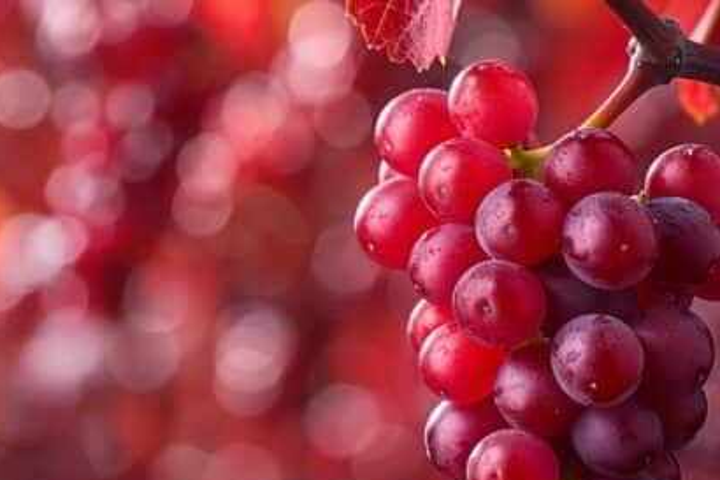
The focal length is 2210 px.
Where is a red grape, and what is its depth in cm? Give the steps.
Pixel: (494, 102)
Edges: (453, 81), (532, 127)
Apparent size = √((532 - 453)² + (127 - 81)²) = 91 px
True size ≈ 2.1 cm
Distance = focal length · true size / apparent size = 2210 · 2.1 / 91 = 51.0 cm
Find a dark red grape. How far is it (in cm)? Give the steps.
Pixel: (511, 472)
Edges: (466, 473), (559, 472)
Apparent size = √((559 - 466)² + (473 - 472)²) = 93 px
True size ≈ 2.1 cm
Distance = focal length · true size / apparent size = 2210 · 2.1 / 93 = 49.9 cm
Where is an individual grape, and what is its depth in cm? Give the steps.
Pixel: (608, 241)
Edges: (576, 203), (641, 278)
Apparent size = √((641 - 576)² + (278 - 203)²) = 99 px
True size ≈ 2.2 cm
Distance = focal length · true size / apparent size = 2210 · 2.2 / 99 = 49.1 cm
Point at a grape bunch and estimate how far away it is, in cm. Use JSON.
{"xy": [555, 368], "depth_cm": 49.6}
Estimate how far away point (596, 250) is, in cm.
47.9
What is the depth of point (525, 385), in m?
0.502
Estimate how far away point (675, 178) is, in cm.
51.0
